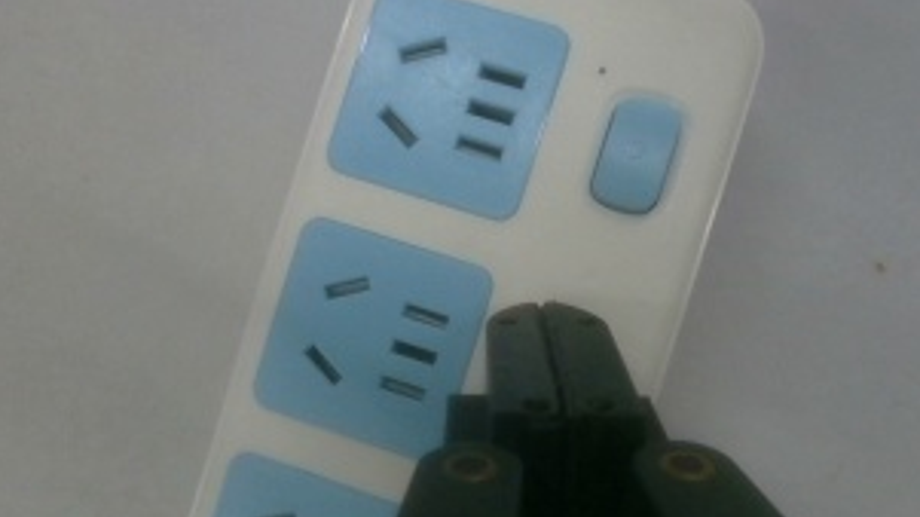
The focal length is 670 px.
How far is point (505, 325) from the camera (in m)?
0.096
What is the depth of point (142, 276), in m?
0.149
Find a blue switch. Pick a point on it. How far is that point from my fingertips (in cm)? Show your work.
Where the fingertips would meet: at (534, 350), depth ≈ 11.2 cm
Blue switch: at (637, 148), depth ≈ 10.3 cm
Forward = object depth − fingertip depth = 10.3 − 11.2 = -0.9 cm
Right of the fingertips ≈ 1.5 cm
Down from the fingertips ≈ -3.2 cm
Straight-line distance = √(forward² + right² + down²) = √((-0.9)² + 1.5² + (-3.2)²) = 3.6 cm
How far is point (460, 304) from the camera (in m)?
0.108
